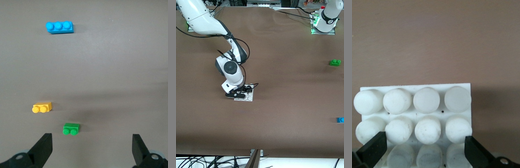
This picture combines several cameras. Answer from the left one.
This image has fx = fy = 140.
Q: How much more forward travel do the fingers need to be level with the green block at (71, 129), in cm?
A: 39.3 cm
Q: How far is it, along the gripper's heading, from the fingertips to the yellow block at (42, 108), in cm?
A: 37.7 cm
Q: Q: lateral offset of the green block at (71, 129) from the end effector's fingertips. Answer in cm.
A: left by 11.7 cm
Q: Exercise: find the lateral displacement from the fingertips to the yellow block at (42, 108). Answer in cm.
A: left by 23.0 cm
